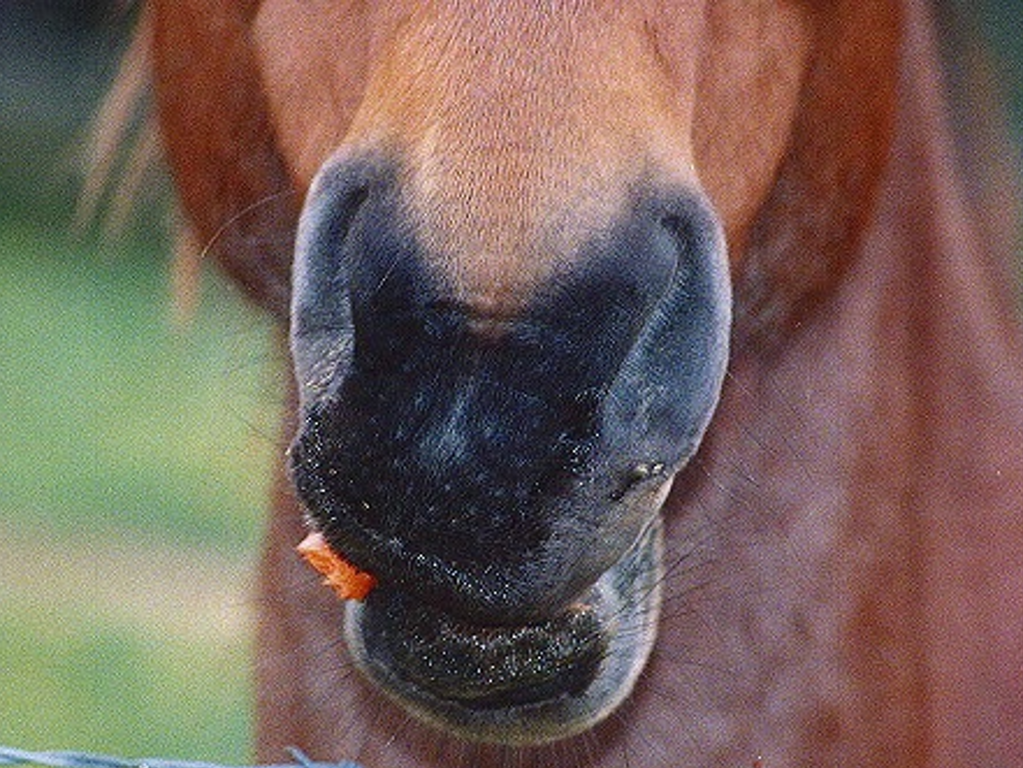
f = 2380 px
What's the distance from my viewpoint to the orange carrot piece in mm? No need to be exact. Just the number. -> 610
Which is nearer in depth, point (982,52) or point (671,388)? -> point (671,388)
How much is the distance from point (982,52) to the orange carrot piece at (335,569) in mm? No need to be exact. Just the number. -> 326
Which of the two, point (931,344) or point (369,465), is further from the camera? -> point (931,344)
